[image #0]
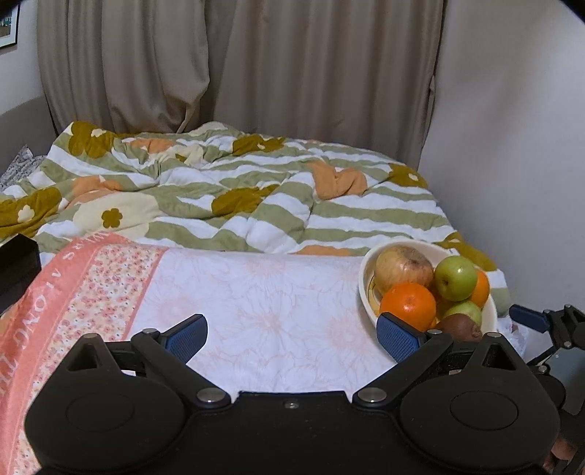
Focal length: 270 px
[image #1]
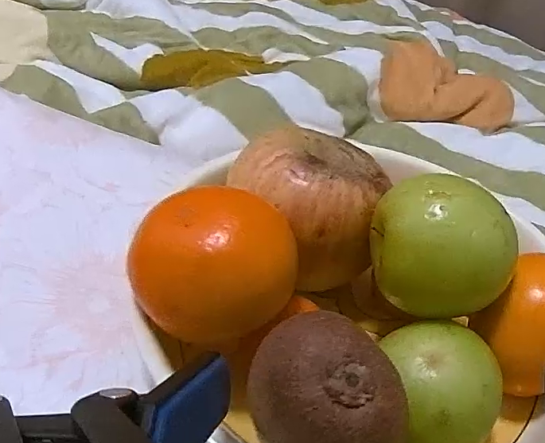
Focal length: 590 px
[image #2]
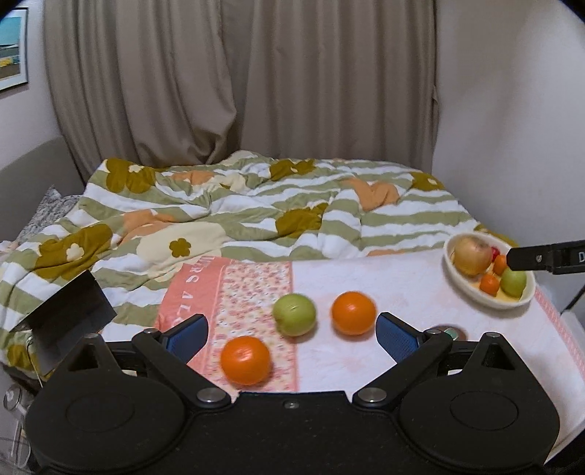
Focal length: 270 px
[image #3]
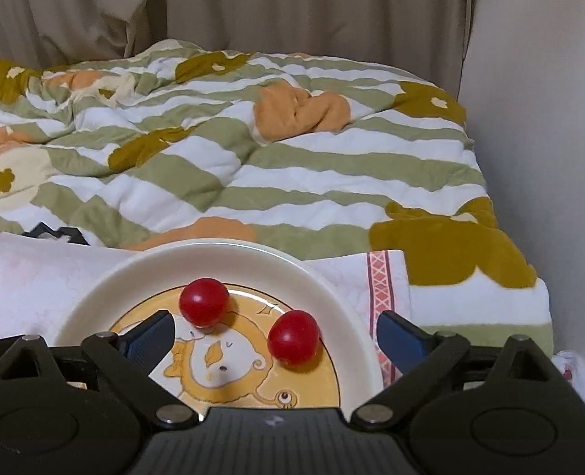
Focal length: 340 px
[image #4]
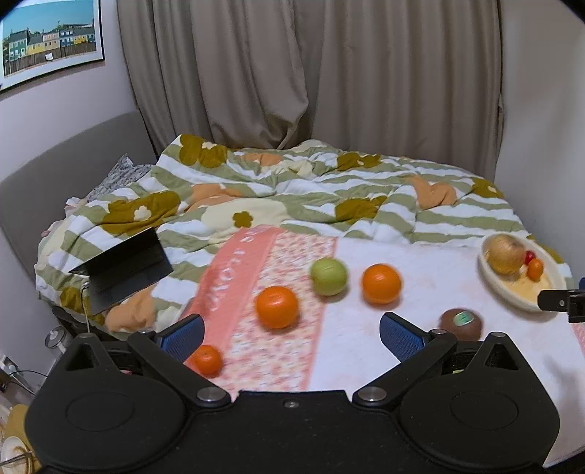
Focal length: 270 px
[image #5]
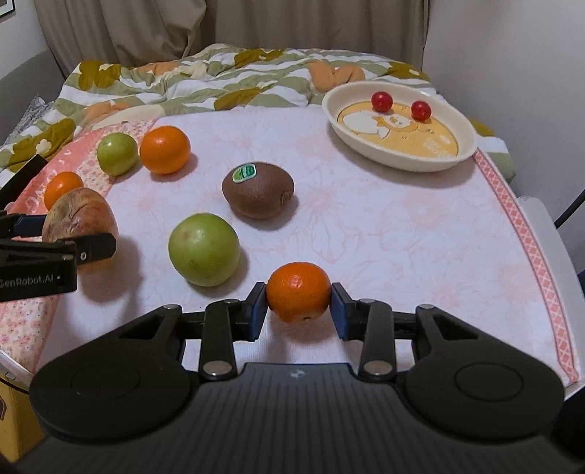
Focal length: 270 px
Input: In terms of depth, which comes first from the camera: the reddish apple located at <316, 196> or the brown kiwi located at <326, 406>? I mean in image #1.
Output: The brown kiwi.
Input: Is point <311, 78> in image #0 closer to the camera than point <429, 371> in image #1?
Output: No.
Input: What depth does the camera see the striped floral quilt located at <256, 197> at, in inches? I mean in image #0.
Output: 29.3 inches.
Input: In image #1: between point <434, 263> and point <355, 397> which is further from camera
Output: Point <434, 263>.
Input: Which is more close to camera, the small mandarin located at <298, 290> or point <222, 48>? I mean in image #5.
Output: The small mandarin located at <298, 290>.
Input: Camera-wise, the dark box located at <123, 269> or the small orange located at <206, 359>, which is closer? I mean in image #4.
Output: The small orange.
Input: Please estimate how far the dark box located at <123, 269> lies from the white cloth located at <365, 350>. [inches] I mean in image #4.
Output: 30.1 inches.
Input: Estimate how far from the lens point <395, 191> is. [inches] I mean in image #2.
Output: 39.8 inches.
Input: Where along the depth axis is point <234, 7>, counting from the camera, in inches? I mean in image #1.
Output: 37.8 inches.
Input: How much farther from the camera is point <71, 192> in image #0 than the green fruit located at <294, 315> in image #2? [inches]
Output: 14.7 inches.
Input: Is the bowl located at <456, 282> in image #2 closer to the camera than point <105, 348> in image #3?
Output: No.
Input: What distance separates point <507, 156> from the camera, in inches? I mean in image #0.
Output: 25.7 inches.
